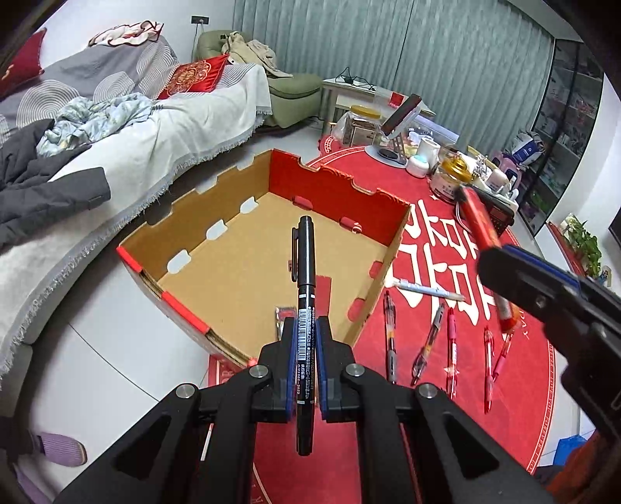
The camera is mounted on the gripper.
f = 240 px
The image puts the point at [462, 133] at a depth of 181.9 cm.
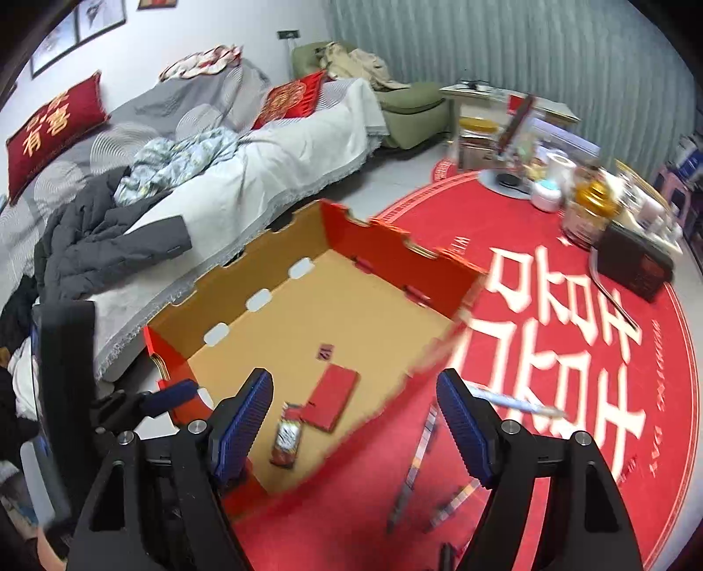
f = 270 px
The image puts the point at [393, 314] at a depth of 31.9 cm.
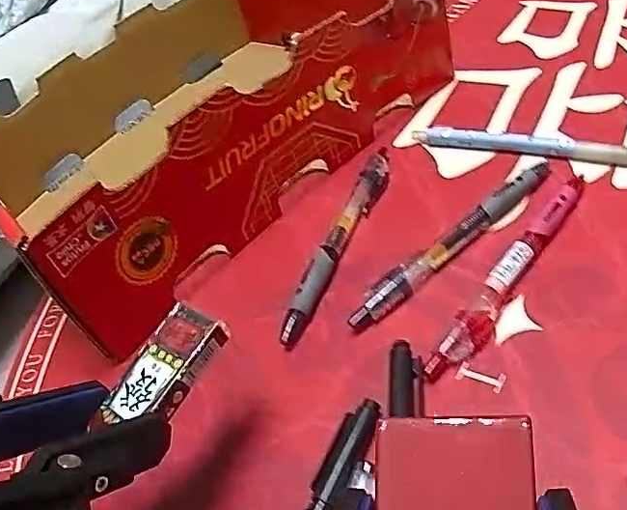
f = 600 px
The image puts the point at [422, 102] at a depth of 38.9 cm.
